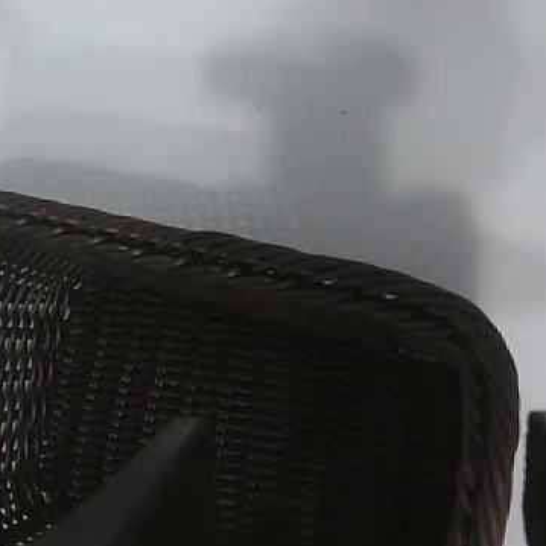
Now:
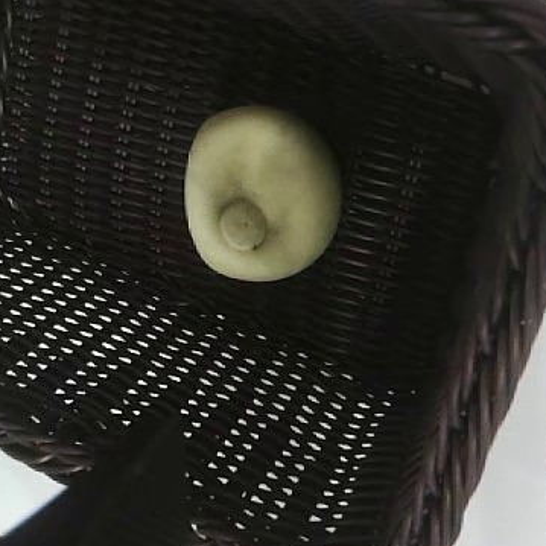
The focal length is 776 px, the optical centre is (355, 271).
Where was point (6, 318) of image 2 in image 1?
out of view
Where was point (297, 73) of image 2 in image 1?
[295, 362]
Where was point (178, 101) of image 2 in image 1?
[196, 392]
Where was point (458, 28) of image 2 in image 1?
[401, 322]
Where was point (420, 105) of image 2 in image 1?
[400, 382]
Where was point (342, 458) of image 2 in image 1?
out of view
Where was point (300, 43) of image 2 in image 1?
[296, 337]
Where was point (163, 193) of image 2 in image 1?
hidden
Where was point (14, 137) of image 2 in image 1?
[53, 435]
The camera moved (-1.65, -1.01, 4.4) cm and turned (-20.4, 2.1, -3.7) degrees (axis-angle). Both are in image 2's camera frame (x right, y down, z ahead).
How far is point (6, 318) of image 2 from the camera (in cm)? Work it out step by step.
In image 1: out of view, so can't triangulate
Depth by eye ~ 31.3 cm
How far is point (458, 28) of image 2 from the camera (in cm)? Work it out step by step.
In image 1: (401, 322)
Lens distortion: small
Without the rotation = (401, 322) rotated by (20.4, -2.1, 3.7) degrees = (379, 41)
Shift in x = 379 - 458 = -79 px
Pixels from centre = 379 - 355 = 24 px
Depth = (focal length * move right - pixels from centre * move ahead) / shift = (776 * (-1.65) - 24 * 4.4) / (-79) = (-1280.4 - 105.6) / (-79) = -1386 / (-79) = 17.5 cm
